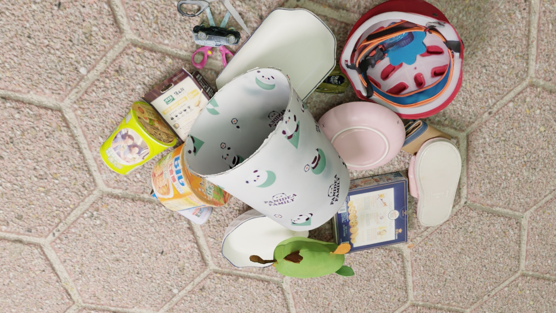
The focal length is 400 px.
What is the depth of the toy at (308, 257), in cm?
90.1
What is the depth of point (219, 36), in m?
0.739
